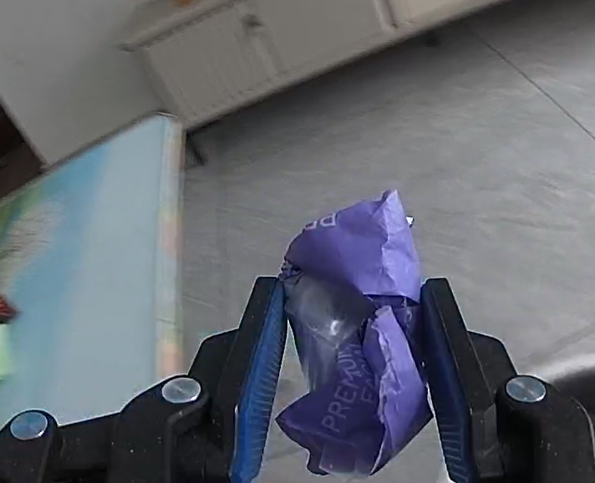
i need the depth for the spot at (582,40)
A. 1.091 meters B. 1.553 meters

A. 1.091 meters

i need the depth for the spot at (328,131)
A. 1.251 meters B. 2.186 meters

A. 1.251 meters

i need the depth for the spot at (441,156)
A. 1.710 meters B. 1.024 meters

B. 1.024 meters

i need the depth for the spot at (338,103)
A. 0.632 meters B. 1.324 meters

B. 1.324 meters

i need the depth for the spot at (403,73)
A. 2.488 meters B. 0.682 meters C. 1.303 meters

C. 1.303 meters

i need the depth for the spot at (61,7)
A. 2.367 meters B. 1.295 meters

B. 1.295 meters

